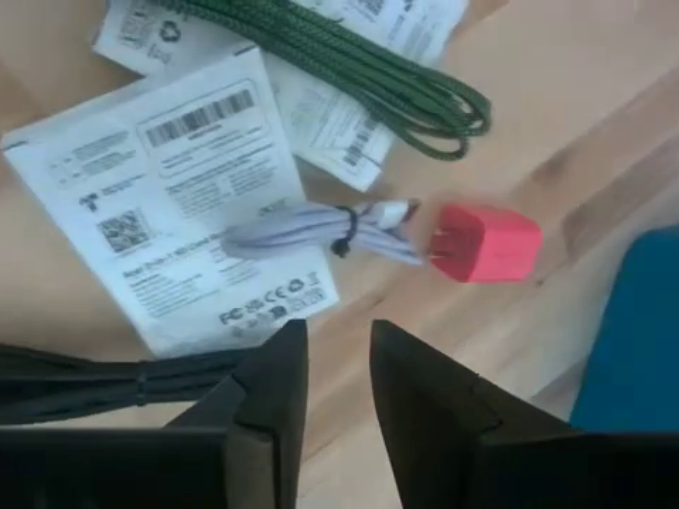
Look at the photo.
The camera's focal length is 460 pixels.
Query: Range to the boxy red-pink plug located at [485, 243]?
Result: Somewhere near 8.6 inches.
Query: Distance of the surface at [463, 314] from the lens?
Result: That's 11.1 inches.
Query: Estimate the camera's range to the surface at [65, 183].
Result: Roughly 5.4 inches from the viewpoint.
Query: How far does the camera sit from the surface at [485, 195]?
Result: The camera is 9.9 inches from the surface at [485, 195].
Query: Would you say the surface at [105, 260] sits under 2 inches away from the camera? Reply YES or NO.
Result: NO
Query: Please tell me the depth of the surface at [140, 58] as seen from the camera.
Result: The camera is 5.6 inches from the surface at [140, 58].
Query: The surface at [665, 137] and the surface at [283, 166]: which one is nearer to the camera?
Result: The surface at [283, 166] sits closer.
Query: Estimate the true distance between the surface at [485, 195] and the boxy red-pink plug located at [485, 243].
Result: It comes to 1.7 inches.
